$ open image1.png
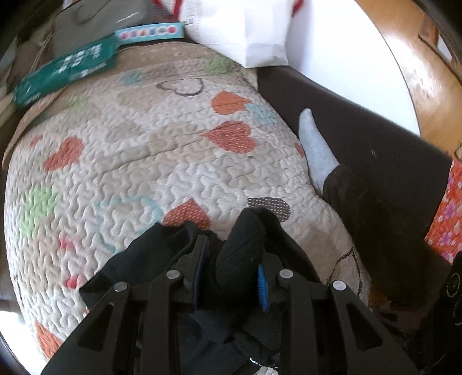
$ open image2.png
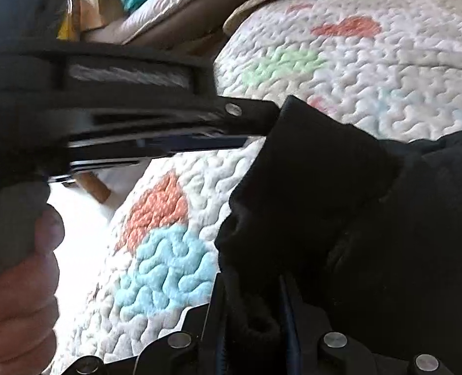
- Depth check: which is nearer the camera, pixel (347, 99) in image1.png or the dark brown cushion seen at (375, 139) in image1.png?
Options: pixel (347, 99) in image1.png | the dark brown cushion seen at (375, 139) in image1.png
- the dark brown cushion seen at (375, 139) in image1.png
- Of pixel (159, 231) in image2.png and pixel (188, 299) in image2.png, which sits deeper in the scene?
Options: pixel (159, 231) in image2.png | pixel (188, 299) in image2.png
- pixel (159, 231) in image2.png
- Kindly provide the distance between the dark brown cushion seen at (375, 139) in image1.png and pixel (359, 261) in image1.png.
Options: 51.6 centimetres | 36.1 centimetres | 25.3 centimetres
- 25.3 centimetres
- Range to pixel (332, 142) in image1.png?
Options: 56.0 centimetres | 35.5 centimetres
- 35.5 centimetres
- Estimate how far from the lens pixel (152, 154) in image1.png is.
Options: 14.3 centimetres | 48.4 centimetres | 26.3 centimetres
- 26.3 centimetres
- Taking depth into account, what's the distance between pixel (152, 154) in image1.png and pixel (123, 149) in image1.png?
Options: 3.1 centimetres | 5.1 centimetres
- 5.1 centimetres
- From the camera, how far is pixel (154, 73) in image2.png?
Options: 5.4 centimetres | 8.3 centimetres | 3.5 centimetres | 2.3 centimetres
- 8.3 centimetres
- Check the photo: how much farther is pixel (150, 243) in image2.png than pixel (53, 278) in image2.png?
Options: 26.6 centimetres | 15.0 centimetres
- 15.0 centimetres
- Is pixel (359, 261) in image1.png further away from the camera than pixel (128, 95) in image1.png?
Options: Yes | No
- No
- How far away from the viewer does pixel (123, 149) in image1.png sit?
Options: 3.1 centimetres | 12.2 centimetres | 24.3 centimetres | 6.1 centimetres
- 24.3 centimetres
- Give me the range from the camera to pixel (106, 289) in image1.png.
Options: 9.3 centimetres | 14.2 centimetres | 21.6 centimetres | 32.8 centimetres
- 14.2 centimetres
